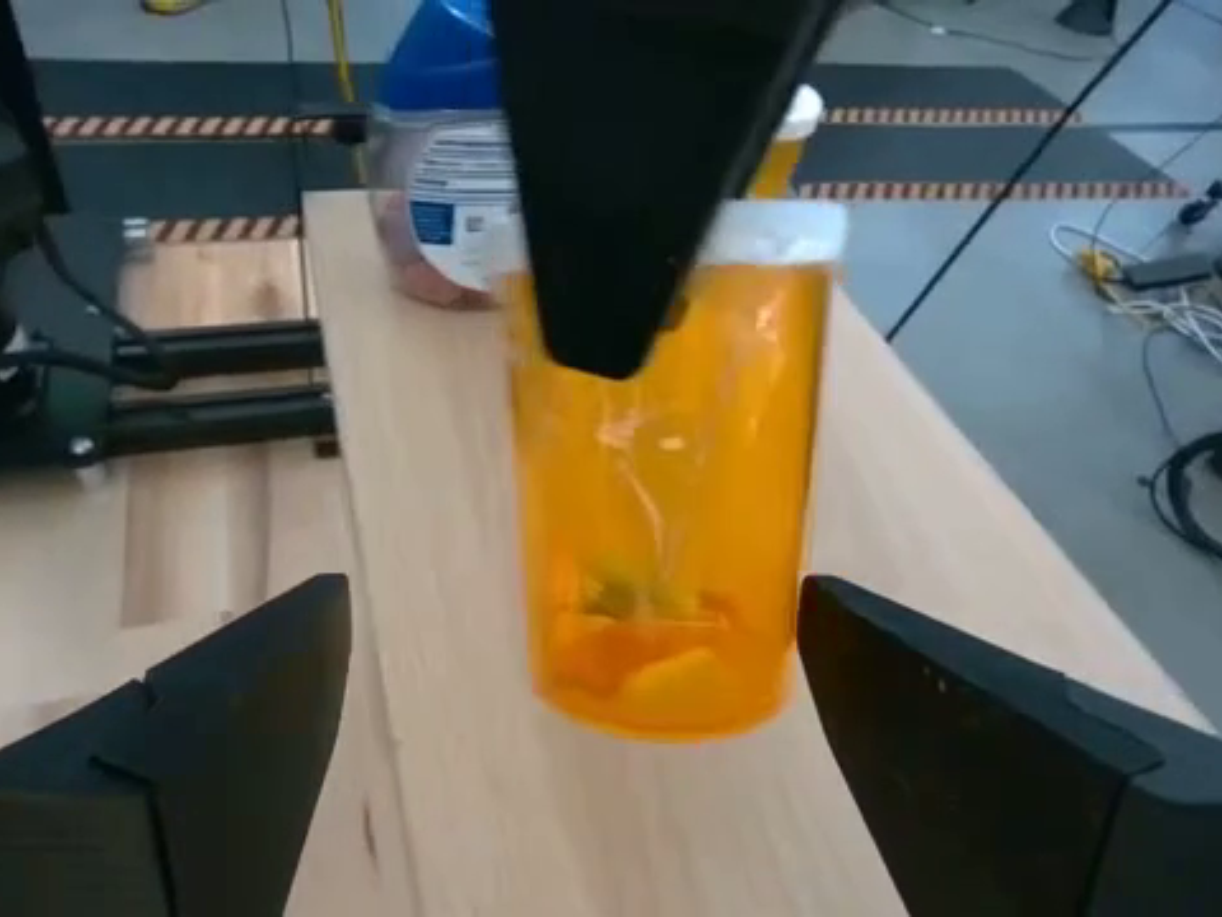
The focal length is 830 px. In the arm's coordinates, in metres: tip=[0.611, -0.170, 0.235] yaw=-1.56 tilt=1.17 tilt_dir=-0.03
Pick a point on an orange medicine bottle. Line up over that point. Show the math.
Orange medicine bottle: pixel (678, 485)
Where the gripper would land: (569, 668)
Offset right in the picture ~ 0.012 m
Offset up in the picture ~ 0.011 m
Picture right, in the arm's axes = (cos(yaw), sin(yaw)) = (cos(-1.56), sin(-1.56)) = (0.011, -1.000)
Picture up, in the arm's axes = (-sin(yaw), cos(yaw)) = (1.000, 0.011)
Move = offset right * picture right + offset up * picture up = 0.012 * (0.011, -1.000) + 0.011 * (1.000, 0.011) = (0.011, -0.012) m
New position = tip + move = (0.611, -0.170) + (0.011, -0.012) = (0.622, -0.182) m
Length of the move = sqrt(0.011**2 + (-0.012)**2) = 0.016 m
Lined up before moving (within 0.02 m)? 0.016 < 0.02, so yes
